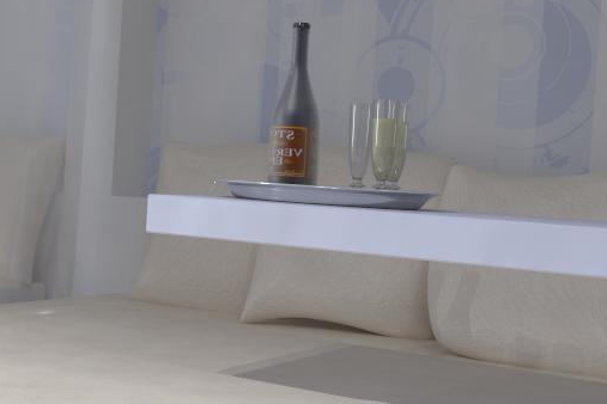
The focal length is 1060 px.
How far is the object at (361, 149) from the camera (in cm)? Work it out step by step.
Edge pixels: (360, 101), (357, 187)
Physical size ≈ 15.1 cm
Apparent size = sqrt((360 - 357)^2 + (187 - 101)^2) = 86 px
Distance = focal length * physical size / apparent size = 1060 * 15.1 / 86 = 186.1 cm
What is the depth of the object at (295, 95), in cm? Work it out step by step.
Edge pixels: (301, 22), (291, 184)
Physical size ≈ 29.1 cm
Apparent size = sqrt((301 - 291)^2 + (184 - 22)^2) = 162 px
Distance = focal length * physical size / apparent size = 1060 * 29.1 / 162 = 190.4 cm
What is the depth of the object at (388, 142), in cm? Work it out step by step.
Edge pixels: (388, 99), (388, 188)
Physical size ≈ 14.9 cm
Apparent size = 188 - 99 = 89 px
Distance = focal length * physical size / apparent size = 1060 * 14.9 / 89 = 177.5 cm
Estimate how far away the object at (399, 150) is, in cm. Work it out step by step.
Edge pixels: (405, 103), (394, 189)
Physical size ≈ 14.9 cm
Apparent size = sqrt((405 - 394)^2 + (189 - 103)^2) = 87 px
Distance = focal length * physical size / apparent size = 1060 * 14.9 / 87 = 181.5 cm
